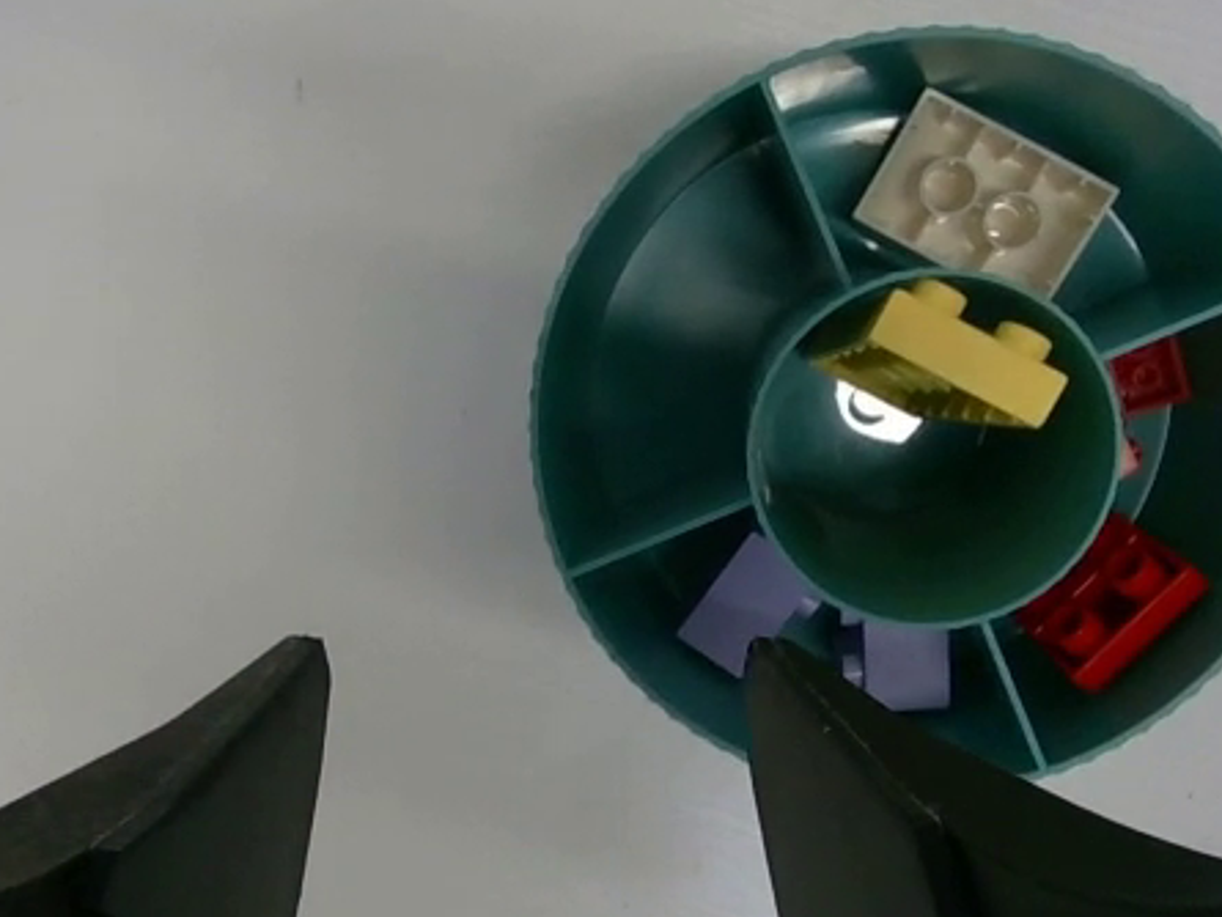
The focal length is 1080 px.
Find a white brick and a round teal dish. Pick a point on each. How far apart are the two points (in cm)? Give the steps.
White brick: at (992, 193), depth ≈ 24.0 cm
Round teal dish: at (657, 369), depth ≈ 28.3 cm
Offset in the image plane ≈ 7.9 cm
Depth offset = 28.3 - 24.0 = 4.3 cm
Straight-line distance = √(offset in the image plane² + depth offset²) = √(7.9² + 4.3²) = 9.0 cm
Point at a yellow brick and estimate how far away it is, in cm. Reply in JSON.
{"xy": [943, 358], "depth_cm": 17.8}
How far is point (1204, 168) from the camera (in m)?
0.202
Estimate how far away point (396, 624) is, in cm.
33.3
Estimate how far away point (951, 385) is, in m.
0.184
